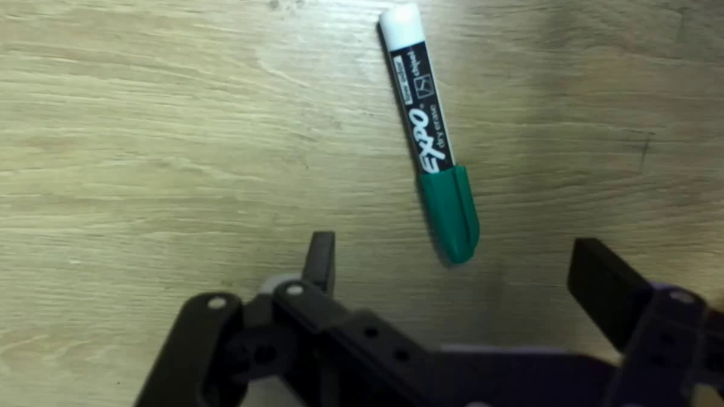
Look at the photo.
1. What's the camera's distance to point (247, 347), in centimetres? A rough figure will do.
around 11 cm
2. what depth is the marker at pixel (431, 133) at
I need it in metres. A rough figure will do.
around 0.22 m
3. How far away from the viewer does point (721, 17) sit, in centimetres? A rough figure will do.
around 22 cm
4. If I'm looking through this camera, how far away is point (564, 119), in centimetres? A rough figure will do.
around 23 cm
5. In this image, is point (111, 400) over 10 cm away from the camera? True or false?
true
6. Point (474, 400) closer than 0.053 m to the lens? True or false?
false
